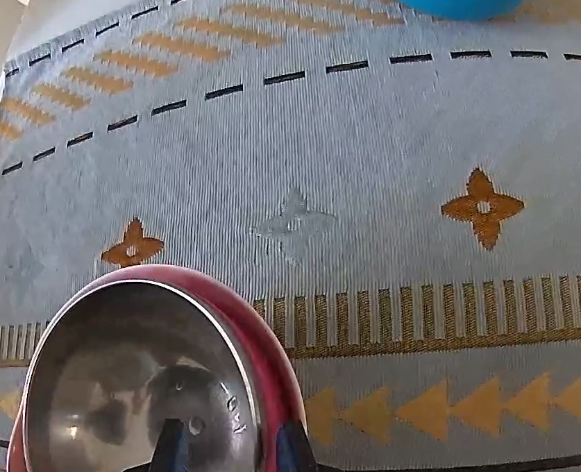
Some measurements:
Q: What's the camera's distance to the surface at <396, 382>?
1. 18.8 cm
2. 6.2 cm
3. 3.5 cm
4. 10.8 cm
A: 1
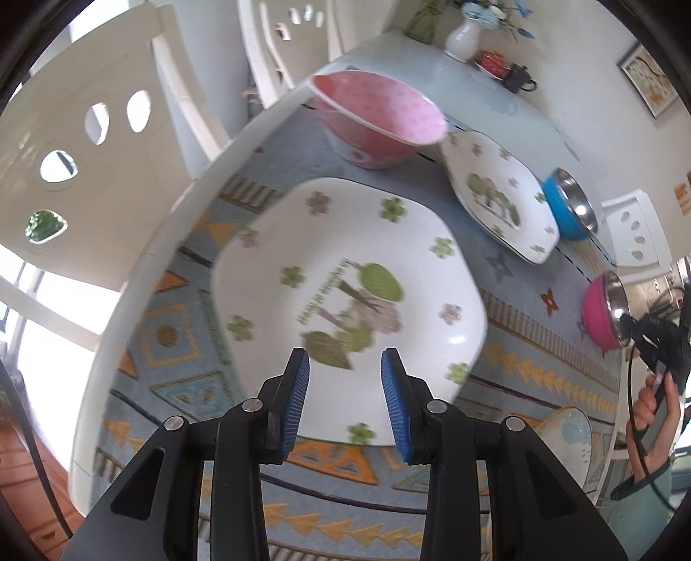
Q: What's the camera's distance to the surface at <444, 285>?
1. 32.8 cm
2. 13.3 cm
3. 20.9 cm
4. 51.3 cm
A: 3
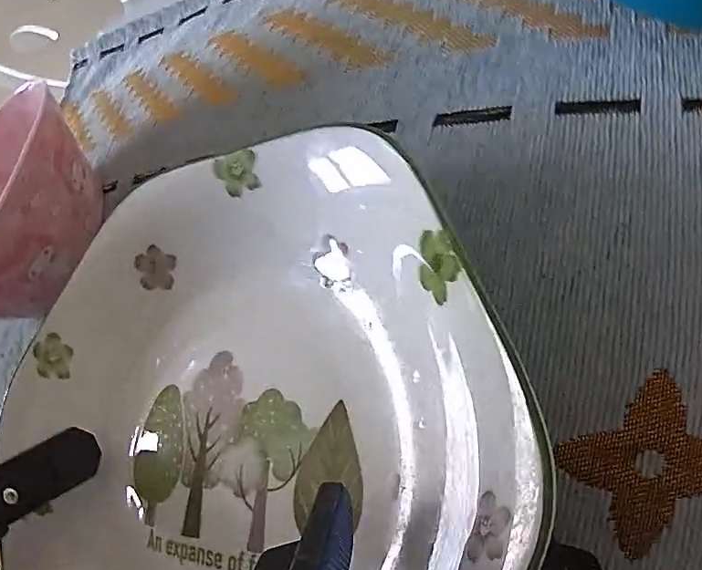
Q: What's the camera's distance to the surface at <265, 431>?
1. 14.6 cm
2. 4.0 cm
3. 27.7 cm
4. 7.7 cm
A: 1
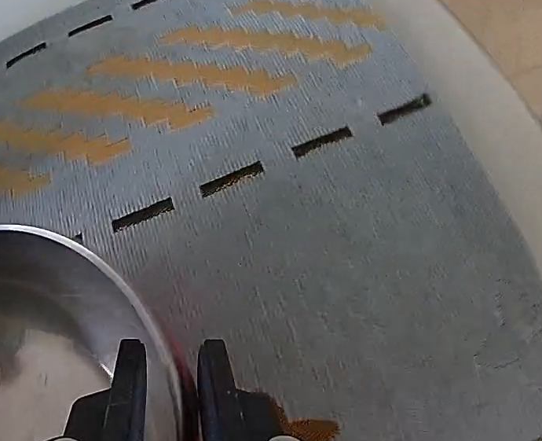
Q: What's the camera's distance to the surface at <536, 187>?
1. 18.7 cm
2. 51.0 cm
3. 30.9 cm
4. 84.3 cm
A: 1
